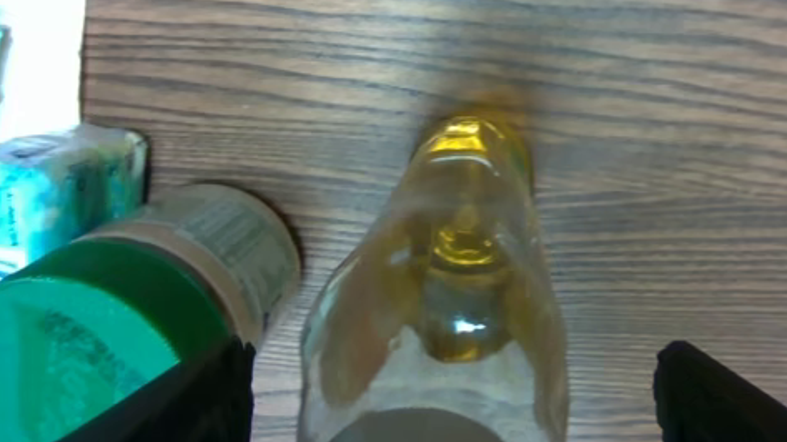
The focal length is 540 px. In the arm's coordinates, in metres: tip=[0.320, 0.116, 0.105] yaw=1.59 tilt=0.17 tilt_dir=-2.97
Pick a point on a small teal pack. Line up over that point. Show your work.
Small teal pack: at (55, 181)
Going straight down, the gripper lands at: (476, 185)
Gap right in the image ≈ -0.129 m
Gap up in the image ≈ 0.011 m
Image right, in the arm's axes = (cos(yaw), sin(yaw)) = (cos(1.59), sin(1.59)) = (-0.019, 1.000)
Image up, in the arm's axes = (-sin(yaw), cos(yaw)) = (-1.000, -0.019)
Move = gap right × image right + gap up × image up = -0.129 × (-0.019, 1.000) + 0.011 × (-1.000, -0.019) = (-0.009, -0.129) m
Target = tip + move = (0.320, 0.116) + (-0.009, -0.129) = (0.311, -0.013) m
Distance to move = √((-0.009)² + (-0.129)²) = 0.129 m
Lined up to begin with (within 0.02 m)? 0.129 ≥ 0.02, so no
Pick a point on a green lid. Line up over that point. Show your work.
Green lid: at (95, 319)
Going straight down, the gripper lands at: (476, 185)
Gap right in the image ≈ -0.092 m
Gap up in the image ≈ -0.011 m
Image right, in the arm's axes = (cos(yaw), sin(yaw)) = (cos(1.59), sin(1.59)) = (-0.019, 1.000)
Image up, in the arm's axes = (-sin(yaw), cos(yaw)) = (-1.000, -0.019)
Move = gap right × image right + gap up × image up = -0.092 × (-0.019, 1.000) + (-0.011) × (-1.000, -0.019) = (0.013, -0.092) m
Target = tip + move = (0.320, 0.116) + (0.013, -0.092) = (0.333, 0.024) m
Distance to move = √(0.013² + (-0.092)²) = 0.093 m
Lined up to begin with (within 0.02 m)? 0.093 ≥ 0.02, so no
